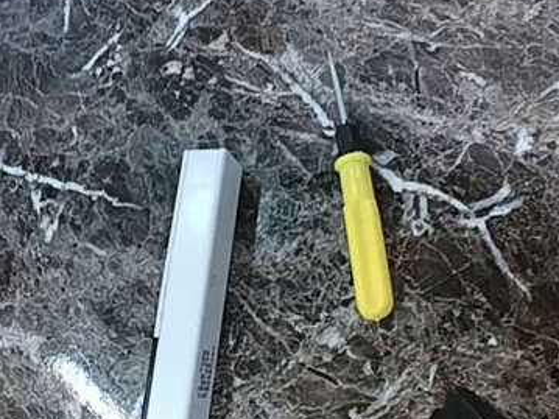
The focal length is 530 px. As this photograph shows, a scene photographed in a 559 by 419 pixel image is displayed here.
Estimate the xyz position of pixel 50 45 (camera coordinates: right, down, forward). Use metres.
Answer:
(-0.185, -0.132, 0.391)

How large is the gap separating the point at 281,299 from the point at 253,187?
6.5 centimetres

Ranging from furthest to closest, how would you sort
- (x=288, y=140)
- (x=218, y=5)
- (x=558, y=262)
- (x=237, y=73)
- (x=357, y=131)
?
(x=218, y=5) → (x=237, y=73) → (x=288, y=140) → (x=357, y=131) → (x=558, y=262)

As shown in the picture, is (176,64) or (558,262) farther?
(176,64)

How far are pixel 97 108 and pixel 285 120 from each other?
0.140 meters

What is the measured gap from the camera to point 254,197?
293 millimetres

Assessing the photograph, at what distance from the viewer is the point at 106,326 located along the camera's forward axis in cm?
29.2

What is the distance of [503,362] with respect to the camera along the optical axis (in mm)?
227

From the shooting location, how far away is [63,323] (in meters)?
0.301

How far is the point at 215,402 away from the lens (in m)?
0.260

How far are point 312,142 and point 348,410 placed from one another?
0.142 metres

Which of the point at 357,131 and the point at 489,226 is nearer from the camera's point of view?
the point at 489,226

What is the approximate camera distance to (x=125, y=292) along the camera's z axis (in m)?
0.296

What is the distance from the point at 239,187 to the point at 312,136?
0.050 metres

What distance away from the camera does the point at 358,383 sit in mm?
244

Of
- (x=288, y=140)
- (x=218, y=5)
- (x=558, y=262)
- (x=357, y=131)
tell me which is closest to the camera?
(x=558, y=262)

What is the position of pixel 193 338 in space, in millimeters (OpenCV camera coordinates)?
(-39, 61, 245)

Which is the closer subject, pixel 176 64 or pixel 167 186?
pixel 167 186

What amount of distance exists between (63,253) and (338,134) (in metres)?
0.185

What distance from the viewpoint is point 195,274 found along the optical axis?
25.6 centimetres

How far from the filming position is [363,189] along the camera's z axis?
259 mm

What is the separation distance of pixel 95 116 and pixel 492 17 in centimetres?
26.6

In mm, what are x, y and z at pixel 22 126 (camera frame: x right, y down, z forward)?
(-194, -61, 368)
